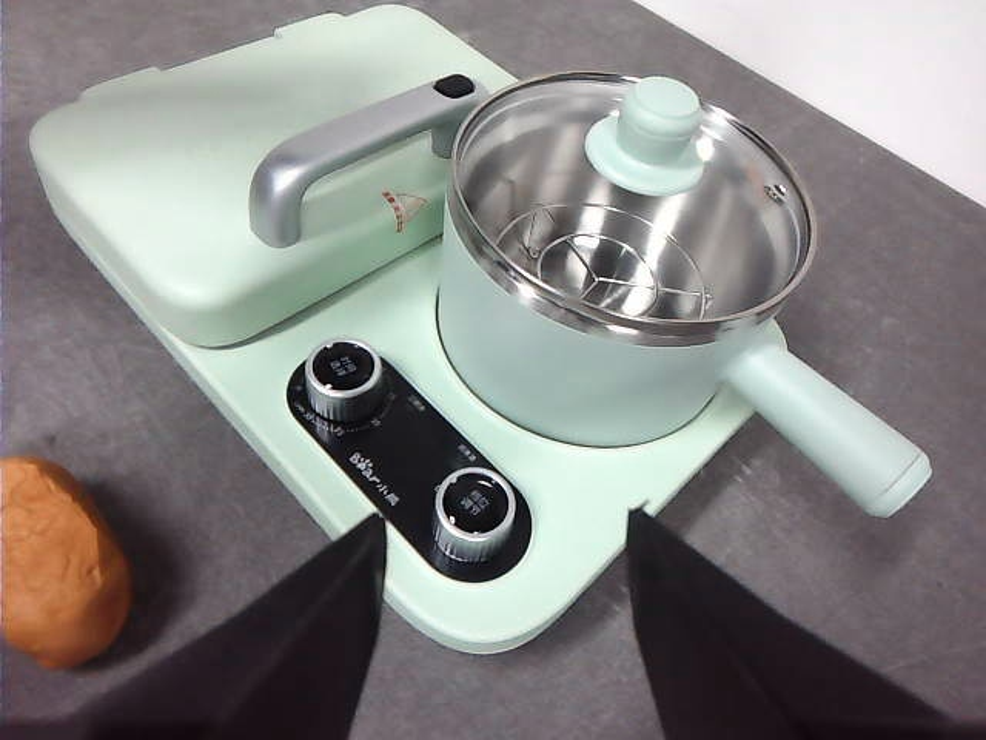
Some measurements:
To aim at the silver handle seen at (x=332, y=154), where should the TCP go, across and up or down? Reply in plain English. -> 7.8 cm left and 4.8 cm up to line up with the silver handle seen at (x=332, y=154).
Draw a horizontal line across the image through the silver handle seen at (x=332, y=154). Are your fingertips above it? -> No.
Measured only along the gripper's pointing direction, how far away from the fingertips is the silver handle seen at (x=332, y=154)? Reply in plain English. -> The silver handle seen at (x=332, y=154): 22.1 cm.
